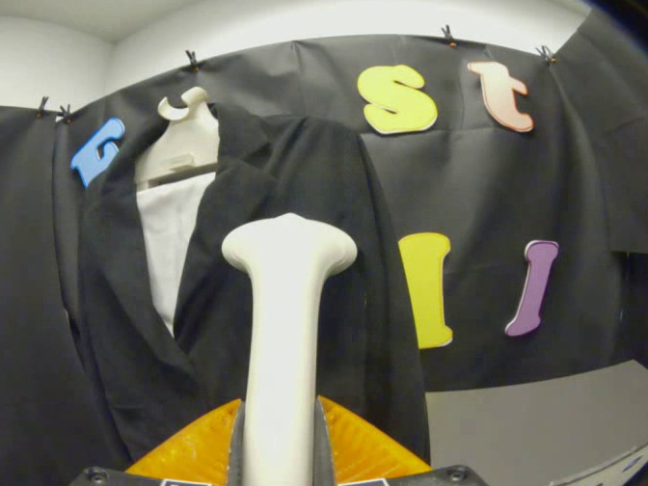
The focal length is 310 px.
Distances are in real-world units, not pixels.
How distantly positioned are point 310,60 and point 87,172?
82.6cm

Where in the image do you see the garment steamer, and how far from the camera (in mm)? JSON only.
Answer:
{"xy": [284, 350], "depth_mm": 126}

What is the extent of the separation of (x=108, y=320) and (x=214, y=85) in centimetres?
82.5

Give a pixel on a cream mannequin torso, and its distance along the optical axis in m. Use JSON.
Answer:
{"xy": [182, 143], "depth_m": 0.333}

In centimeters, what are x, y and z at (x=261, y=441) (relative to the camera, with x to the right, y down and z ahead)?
(-2.1, 8.6, 9.3)

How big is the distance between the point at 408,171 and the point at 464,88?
357 millimetres

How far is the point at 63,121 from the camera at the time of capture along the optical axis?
79.4 cm

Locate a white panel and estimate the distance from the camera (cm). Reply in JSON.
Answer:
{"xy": [169, 234], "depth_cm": 31.1}

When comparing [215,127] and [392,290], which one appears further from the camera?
[215,127]

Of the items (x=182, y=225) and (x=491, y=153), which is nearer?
(x=182, y=225)

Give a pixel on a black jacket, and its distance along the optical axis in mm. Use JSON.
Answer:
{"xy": [219, 273], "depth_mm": 276}

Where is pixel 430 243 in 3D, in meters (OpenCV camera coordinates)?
(0.254, -0.004, 0.710)

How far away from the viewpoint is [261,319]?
13.9cm

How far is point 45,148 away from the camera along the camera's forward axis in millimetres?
714

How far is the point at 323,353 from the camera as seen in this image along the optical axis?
0.879 ft

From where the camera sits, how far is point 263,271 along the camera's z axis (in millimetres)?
158

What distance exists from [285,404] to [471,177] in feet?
2.444

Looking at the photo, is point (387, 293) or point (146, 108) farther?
point (146, 108)

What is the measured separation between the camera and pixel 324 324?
0.890 feet

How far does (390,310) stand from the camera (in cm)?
28.8

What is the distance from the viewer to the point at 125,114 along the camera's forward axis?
31.67 inches

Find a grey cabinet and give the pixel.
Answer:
(554, 446)
